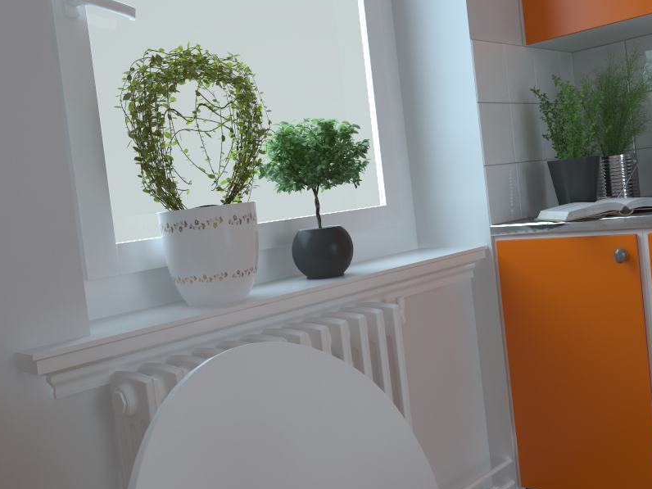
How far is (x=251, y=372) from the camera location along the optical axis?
0.71m

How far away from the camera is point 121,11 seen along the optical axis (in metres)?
1.51

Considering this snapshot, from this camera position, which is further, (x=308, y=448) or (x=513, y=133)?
(x=513, y=133)

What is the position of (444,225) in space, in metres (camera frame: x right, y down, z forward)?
(0.37, -0.06, 2.29)

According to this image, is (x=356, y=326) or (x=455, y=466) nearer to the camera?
(x=356, y=326)

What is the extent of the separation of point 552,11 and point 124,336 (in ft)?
5.63

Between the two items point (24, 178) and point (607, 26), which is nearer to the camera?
point (24, 178)

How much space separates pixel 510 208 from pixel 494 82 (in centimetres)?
39

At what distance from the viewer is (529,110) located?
2.39 metres

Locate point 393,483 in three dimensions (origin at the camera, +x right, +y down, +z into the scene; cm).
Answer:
(7, 26, 80)

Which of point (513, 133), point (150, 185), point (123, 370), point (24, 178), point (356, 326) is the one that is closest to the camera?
point (24, 178)

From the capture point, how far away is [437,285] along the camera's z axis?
211 cm

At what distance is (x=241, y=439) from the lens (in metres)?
0.66

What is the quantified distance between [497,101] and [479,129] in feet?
0.45

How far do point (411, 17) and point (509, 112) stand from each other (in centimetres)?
43

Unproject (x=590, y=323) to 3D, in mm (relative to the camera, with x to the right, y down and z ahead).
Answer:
(717, 215, 2018)

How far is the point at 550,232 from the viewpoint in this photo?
2.06 m

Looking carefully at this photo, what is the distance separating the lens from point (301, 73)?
6.53ft

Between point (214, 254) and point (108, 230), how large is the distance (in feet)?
0.79

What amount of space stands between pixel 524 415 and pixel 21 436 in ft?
4.87

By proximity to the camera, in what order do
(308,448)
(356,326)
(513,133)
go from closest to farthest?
(308,448) → (356,326) → (513,133)

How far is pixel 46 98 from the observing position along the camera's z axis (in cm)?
127

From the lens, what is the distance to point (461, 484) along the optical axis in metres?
2.17
